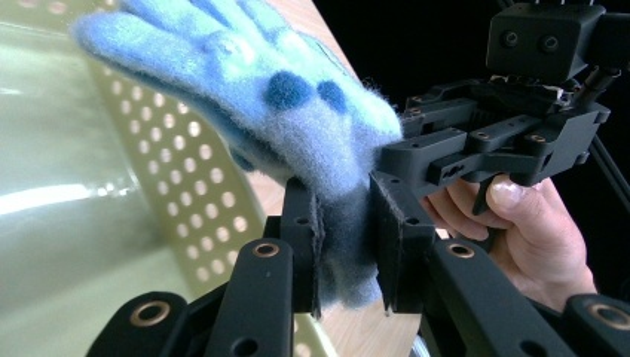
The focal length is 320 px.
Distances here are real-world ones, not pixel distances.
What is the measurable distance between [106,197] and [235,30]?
6.22 inches

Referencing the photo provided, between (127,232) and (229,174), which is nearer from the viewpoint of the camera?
(229,174)

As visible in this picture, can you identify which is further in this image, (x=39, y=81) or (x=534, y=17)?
(x=39, y=81)

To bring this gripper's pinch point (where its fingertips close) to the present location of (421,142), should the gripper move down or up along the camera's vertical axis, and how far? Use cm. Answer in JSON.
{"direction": "up", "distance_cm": 2.2}

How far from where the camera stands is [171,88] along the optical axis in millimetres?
84

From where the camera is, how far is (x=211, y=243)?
0.629 feet

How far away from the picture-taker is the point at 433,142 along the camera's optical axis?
128mm

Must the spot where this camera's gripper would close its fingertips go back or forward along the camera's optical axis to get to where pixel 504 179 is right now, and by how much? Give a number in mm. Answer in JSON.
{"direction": "forward", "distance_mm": 38}

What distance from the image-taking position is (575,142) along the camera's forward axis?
0.154 metres

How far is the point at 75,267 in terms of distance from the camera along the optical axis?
0.173 meters

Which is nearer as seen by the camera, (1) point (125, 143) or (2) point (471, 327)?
(2) point (471, 327)

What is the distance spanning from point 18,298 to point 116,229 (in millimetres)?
54

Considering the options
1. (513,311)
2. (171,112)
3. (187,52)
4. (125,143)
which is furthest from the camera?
(125,143)

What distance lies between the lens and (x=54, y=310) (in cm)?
16.0

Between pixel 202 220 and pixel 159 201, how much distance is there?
1.56 inches

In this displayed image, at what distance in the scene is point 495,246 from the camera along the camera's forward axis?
0.214 metres

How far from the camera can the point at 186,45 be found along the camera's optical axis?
0.274 ft

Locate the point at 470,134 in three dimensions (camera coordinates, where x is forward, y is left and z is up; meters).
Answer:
(0.136, -0.066, 0.019)

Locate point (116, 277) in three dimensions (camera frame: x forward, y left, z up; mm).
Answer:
(184, 114, -57)

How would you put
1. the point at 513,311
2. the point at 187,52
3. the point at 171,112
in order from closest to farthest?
1. the point at 513,311
2. the point at 187,52
3. the point at 171,112

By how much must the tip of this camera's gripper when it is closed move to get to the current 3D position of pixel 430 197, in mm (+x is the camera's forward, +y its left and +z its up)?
(94, -64, -4)

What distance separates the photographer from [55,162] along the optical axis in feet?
0.610

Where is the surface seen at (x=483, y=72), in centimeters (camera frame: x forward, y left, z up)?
(61.8, -32.5, 20.6)

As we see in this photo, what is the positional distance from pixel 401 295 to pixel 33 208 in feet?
0.643

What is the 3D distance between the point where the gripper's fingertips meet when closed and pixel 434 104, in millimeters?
96

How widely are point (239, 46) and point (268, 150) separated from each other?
3.0 centimetres

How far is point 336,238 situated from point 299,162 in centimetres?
2.3
